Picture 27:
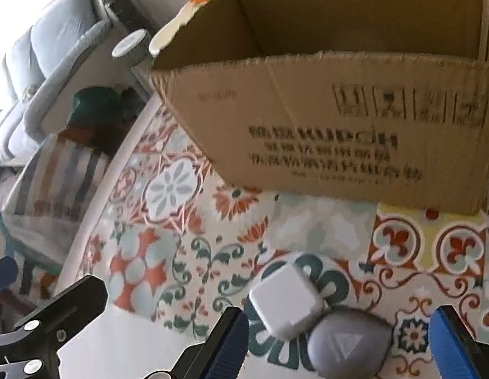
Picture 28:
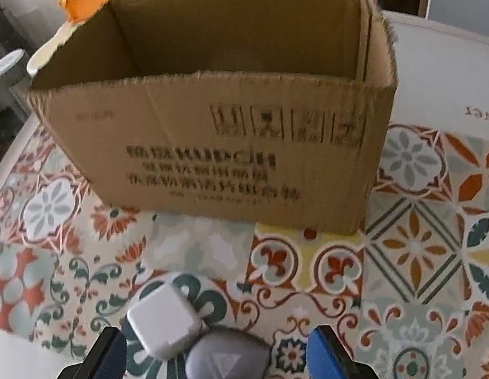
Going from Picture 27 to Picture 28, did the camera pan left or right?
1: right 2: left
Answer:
1
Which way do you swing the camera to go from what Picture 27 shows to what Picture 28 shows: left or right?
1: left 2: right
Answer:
2
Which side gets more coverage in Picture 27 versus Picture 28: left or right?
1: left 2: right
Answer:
1
